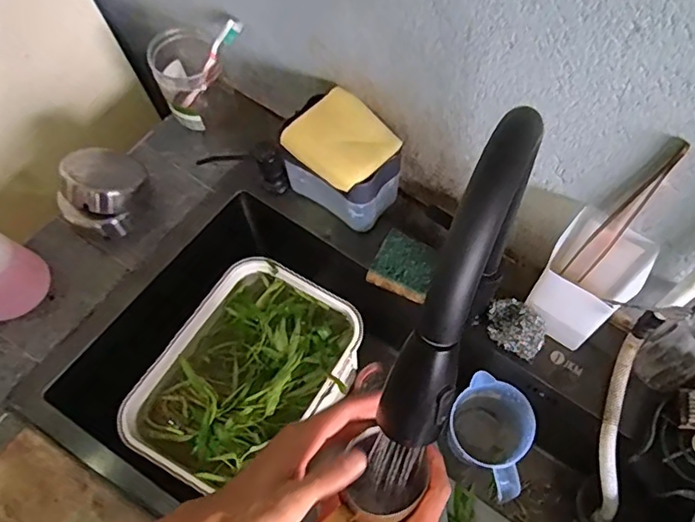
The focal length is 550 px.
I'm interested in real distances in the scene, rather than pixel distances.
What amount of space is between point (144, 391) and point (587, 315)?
527mm

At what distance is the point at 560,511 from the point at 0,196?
0.959 meters

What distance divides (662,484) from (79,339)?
2.304 feet

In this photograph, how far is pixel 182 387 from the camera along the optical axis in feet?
2.302

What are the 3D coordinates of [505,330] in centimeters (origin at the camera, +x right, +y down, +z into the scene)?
(19.2, 8.4, 63.9)

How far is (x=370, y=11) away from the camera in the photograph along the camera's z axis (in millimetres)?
563

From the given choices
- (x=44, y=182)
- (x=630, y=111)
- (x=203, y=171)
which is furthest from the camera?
(x=44, y=182)

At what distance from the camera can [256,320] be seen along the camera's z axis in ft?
2.412

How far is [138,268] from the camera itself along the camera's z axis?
0.739 m

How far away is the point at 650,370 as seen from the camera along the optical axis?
585 mm

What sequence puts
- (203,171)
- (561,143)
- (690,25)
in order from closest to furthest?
(690,25), (561,143), (203,171)

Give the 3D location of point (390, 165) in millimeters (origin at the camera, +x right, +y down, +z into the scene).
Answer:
(55, -112, 674)

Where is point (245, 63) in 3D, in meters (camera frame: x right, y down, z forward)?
(-0.125, -0.250, 0.764)

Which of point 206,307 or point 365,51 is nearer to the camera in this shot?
point 365,51

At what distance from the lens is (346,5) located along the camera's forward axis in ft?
1.906

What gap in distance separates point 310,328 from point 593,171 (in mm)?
394

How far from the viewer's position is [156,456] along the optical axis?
66.0 centimetres

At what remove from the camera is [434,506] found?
1.445 feet

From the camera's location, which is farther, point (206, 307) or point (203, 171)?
point (203, 171)

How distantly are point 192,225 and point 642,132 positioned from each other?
556 millimetres

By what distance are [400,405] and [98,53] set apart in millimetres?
764

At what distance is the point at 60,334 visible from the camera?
2.336 ft

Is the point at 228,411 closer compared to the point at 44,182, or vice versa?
the point at 228,411
